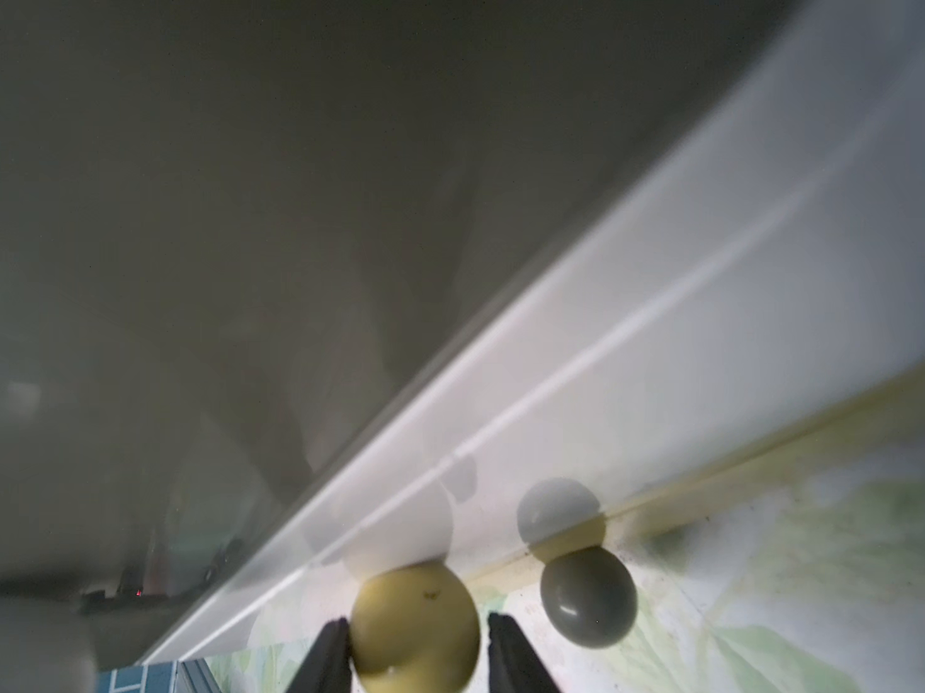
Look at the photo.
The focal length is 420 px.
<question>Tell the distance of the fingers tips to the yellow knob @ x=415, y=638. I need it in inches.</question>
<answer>roughly 0.5 inches</answer>
